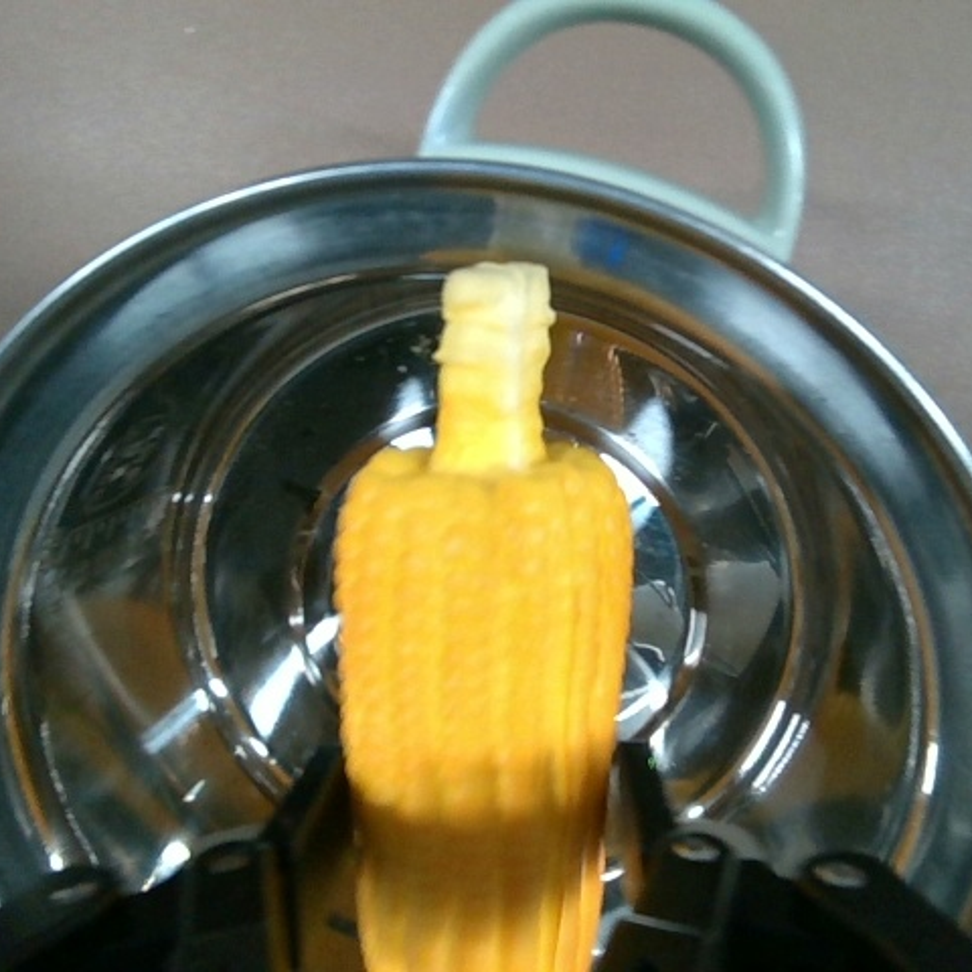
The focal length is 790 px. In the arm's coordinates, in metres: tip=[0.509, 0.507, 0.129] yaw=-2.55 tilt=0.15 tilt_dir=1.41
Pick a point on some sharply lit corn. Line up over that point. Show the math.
Sharply lit corn: at (474, 669)
Going straight down, the gripper lands at: (486, 774)
Offset right in the image: about 0.002 m
Offset up in the image: about 0.034 m
Image right, in the arm's axes = (cos(yaw), sin(yaw)) = (cos(-2.55), sin(-2.55)) = (-0.830, -0.558)
Image up, in the arm's axes = (-sin(yaw), cos(yaw)) = (0.558, -0.830)
Move = offset right * image right + offset up * image up = 0.002 * (-0.830, -0.558) + 0.034 * (0.558, -0.830) = (0.017, -0.029) m
Goal = tip + move = (0.509, 0.507) + (0.017, -0.029) = (0.526, 0.478) m
Length of the move = sqrt(0.017^2 + (-0.029)^2) = 0.034 m
Lined up to begin with (within 0.02 m)? 0.034 >= 0.02, so no
